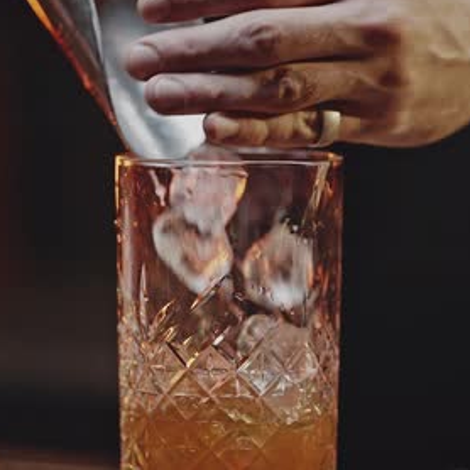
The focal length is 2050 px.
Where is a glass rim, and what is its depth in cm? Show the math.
Position in the image: (242, 159)
Edges: (117, 161), (342, 158)
Apparent size = √((342 - 117)² + (161 - 158)²) = 225 px
True size ≈ 9.5 cm
Depth = focal length × true size / apparent size = 2050 × 9.5 / 225 = 86.6 cm
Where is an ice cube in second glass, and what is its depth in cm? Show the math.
Position in the image: (279, 269)
Edges: (271, 308), (286, 227)
Apparent size = √((286 - 271)² + (308 - 227)²) = 82 px
True size ≈ 3.4 cm
Depth = focal length × true size / apparent size = 2050 × 3.4 / 82 = 85.0 cm
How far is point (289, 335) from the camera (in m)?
0.853
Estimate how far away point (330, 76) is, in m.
1.037
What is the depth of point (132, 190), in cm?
86.1
